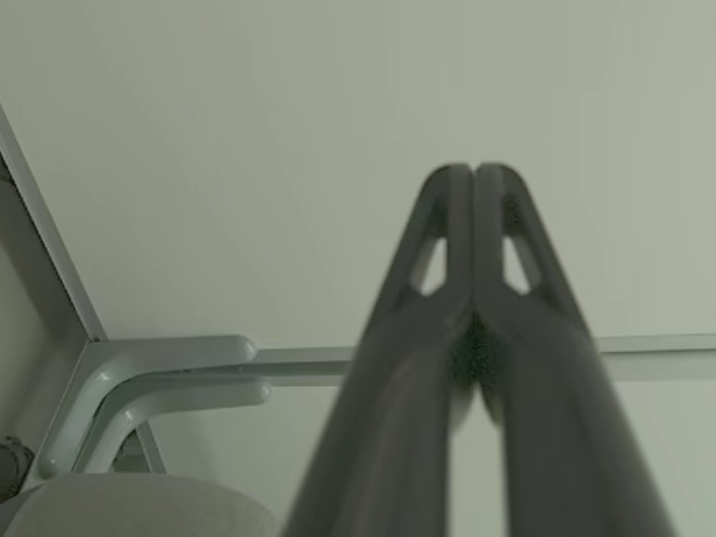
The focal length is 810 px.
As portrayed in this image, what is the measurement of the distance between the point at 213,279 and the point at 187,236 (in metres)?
0.062

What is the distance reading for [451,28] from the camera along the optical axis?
0.646 m

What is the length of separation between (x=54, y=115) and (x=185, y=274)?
8.31 inches

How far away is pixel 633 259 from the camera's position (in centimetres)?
79.8

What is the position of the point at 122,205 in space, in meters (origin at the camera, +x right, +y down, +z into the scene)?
(-0.226, -0.064, 0.827)

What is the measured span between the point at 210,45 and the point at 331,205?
0.638 feet

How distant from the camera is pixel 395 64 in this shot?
26.62 inches

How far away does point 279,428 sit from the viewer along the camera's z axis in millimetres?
1070

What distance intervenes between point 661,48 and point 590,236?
0.711 feet

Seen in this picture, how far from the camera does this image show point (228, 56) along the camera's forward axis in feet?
2.274

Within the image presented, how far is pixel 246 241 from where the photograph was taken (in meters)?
0.843

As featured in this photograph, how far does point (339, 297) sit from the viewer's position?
2.897 ft

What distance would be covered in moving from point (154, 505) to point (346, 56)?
0.407m

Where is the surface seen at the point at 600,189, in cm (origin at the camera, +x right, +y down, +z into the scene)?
(22.8, -7.3, 74.0)

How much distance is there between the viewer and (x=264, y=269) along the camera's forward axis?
2.845ft

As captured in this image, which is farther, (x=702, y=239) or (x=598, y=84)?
(x=702, y=239)

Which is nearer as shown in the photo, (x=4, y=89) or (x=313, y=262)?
(x=4, y=89)

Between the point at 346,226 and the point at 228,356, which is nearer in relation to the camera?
the point at 346,226

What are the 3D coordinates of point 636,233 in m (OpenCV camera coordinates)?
(0.274, -0.032, 0.773)

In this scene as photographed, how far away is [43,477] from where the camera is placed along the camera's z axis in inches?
34.83

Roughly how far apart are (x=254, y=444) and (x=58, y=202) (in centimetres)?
41.9

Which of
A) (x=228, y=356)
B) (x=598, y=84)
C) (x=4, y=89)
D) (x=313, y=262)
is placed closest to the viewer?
(x=598, y=84)

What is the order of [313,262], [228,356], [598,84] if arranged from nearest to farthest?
[598,84]
[313,262]
[228,356]
